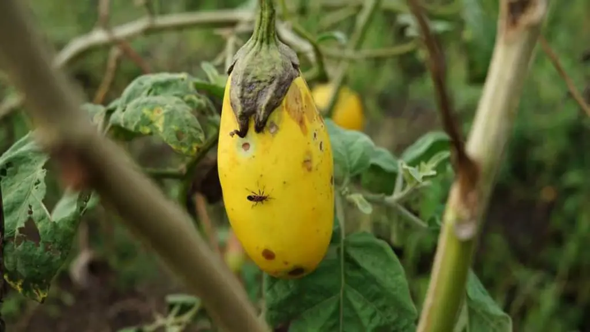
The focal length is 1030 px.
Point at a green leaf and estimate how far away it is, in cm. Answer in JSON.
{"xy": [346, 288], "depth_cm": 53.3}
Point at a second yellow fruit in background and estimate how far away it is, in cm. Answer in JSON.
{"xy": [342, 106], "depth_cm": 78.8}
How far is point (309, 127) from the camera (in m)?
0.477
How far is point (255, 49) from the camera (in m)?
0.488
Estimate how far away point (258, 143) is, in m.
0.472
